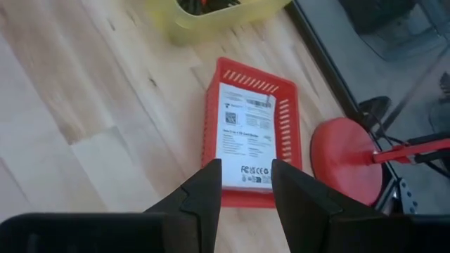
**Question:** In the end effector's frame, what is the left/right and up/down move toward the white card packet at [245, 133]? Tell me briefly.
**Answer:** Shift 0.01 meters to the right and 0.04 meters down.

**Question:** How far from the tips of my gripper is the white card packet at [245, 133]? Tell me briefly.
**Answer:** 0.15 meters, roughly.

